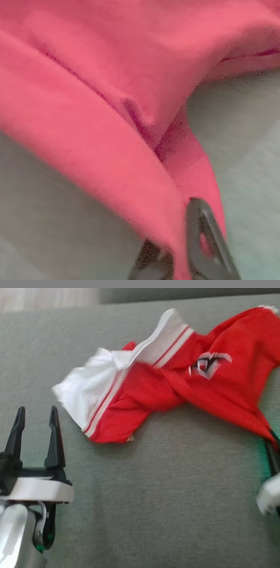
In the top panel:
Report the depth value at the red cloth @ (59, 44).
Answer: 5.7 in.
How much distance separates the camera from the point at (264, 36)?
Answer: 6.5 in.
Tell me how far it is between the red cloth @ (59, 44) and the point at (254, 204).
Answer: 3.6 in.
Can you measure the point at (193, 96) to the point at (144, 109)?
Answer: 1.9 in.
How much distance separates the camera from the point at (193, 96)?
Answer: 6.8 in.
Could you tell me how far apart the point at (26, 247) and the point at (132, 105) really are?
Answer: 2.2 in.
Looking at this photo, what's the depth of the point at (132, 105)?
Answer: 5.1 in.
